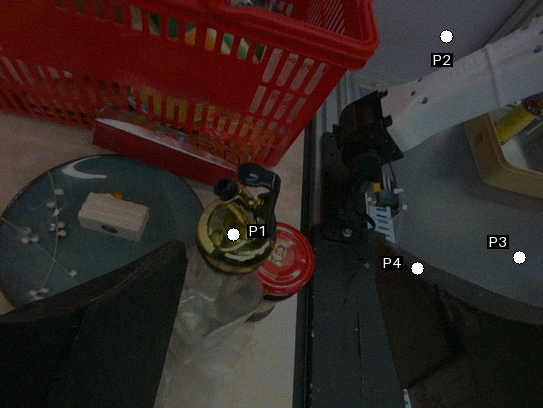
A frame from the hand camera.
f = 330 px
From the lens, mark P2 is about 62 centimetres away.
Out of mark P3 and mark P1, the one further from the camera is mark P3.
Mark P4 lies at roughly 10 centimetres from the camera.
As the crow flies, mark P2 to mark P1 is 67 centimetres.
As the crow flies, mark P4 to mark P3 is 58 centimetres.
